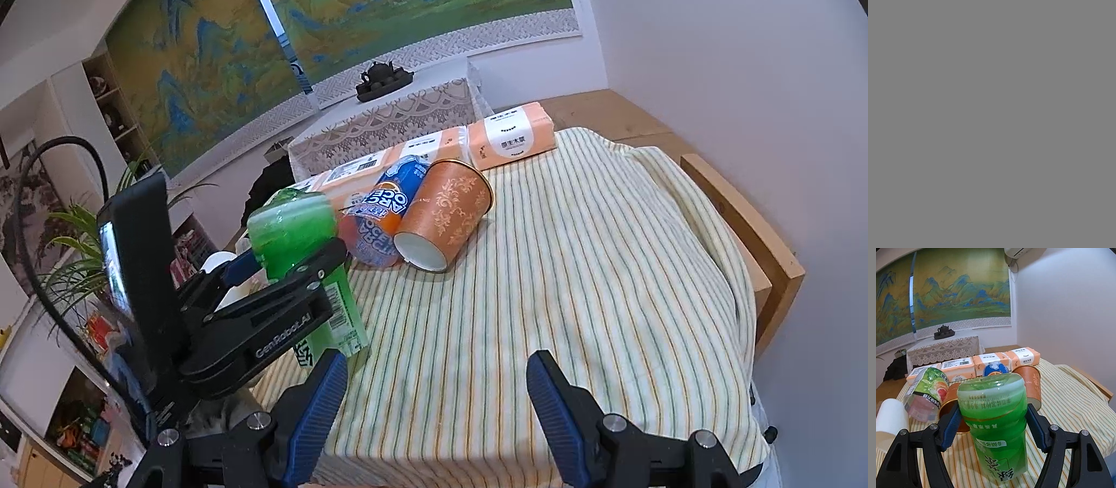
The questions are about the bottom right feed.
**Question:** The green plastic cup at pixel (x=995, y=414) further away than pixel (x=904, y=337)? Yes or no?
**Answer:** no

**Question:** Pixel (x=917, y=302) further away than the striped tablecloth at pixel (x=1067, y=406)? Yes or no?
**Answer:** yes

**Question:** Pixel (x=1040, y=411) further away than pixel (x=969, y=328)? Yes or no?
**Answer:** no

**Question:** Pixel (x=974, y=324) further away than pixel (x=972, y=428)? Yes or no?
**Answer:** yes

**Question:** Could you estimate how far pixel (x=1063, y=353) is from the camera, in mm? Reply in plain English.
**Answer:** Around 938 mm.

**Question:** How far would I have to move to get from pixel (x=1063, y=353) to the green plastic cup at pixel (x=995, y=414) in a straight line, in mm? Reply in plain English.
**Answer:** Just about 1086 mm.

